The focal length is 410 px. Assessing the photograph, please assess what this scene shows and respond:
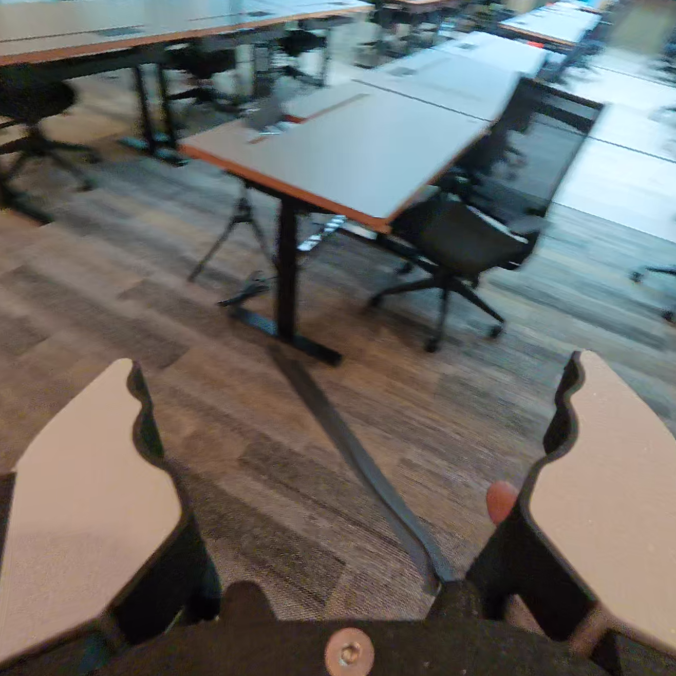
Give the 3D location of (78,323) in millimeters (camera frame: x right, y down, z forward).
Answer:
(-1110, -53, 1852)

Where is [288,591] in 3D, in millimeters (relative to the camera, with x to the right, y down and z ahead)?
(-140, 741, 1157)

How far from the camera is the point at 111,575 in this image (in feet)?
0.201

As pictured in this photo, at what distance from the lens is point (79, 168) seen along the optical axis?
9.282ft

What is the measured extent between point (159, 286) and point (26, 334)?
22.40 inches

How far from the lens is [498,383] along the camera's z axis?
1.833 m

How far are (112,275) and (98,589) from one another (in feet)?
7.628

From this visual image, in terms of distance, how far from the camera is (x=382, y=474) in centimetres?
145.4

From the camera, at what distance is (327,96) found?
1.990 m

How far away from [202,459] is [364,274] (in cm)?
135.1

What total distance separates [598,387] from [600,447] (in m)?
0.022

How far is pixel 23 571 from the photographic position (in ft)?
0.205

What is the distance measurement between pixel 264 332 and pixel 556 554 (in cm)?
190.2

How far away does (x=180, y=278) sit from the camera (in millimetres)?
2150

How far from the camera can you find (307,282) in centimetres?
223.5

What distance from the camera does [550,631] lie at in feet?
0.200

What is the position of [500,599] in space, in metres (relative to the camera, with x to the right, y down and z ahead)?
(0.244, 0.390, 0.574)
